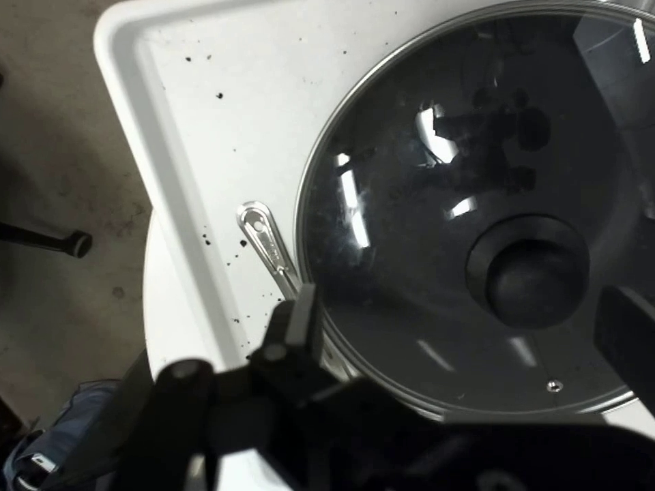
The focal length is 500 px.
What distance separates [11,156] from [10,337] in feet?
2.015

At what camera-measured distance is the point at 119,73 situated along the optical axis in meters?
0.374

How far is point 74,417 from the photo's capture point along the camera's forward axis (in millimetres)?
1446

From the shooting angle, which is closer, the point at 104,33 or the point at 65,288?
the point at 104,33

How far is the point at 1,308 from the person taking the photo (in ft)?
5.290

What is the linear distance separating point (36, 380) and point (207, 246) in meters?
1.585

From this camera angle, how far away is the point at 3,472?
1.419m

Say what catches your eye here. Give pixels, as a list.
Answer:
- dark knob (540, 286)

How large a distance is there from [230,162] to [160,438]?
13.36 inches

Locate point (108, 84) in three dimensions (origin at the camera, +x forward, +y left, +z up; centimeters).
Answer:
(37.5, 15.7, 11.6)

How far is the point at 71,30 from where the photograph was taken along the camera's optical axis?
1224 millimetres

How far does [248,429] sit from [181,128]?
1.103 feet

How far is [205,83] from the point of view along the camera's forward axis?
0.389 meters

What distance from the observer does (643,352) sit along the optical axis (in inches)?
5.11

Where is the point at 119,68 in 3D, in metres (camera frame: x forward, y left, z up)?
(0.375, 0.150, 0.128)

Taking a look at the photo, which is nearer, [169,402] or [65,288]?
[169,402]

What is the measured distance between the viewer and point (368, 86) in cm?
27.9

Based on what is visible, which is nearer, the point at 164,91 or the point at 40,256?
the point at 164,91
